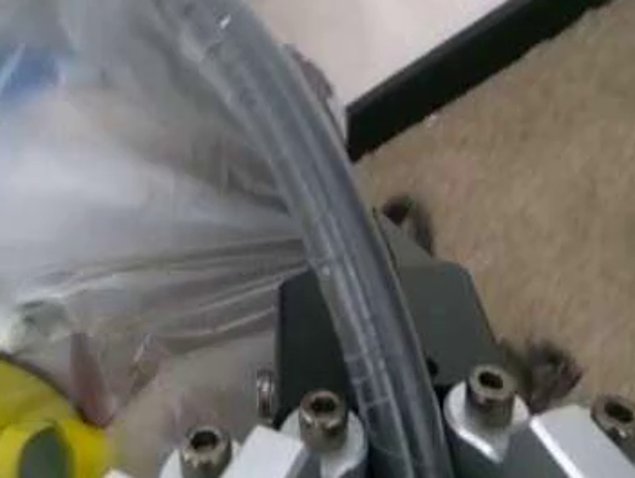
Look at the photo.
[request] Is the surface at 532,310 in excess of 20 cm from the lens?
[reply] Yes.
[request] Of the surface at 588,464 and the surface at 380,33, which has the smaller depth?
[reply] surface at 588,464
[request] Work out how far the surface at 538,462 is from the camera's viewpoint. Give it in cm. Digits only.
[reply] 7.9
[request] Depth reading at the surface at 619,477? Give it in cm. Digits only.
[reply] 7.2
